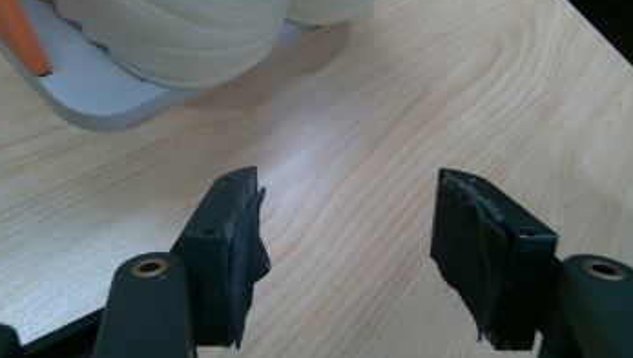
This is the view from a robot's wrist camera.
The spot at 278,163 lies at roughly 20.7 centimeters from the camera.
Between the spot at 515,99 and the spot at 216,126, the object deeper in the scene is the spot at 515,99.
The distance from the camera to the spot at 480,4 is 38.8 centimeters.
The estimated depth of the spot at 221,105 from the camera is 21.0 centimeters.
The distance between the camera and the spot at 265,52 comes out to 19.3 centimeters.
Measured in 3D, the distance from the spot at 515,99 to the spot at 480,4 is 11.5 centimeters.
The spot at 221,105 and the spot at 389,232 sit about 11.3 centimeters from each other.
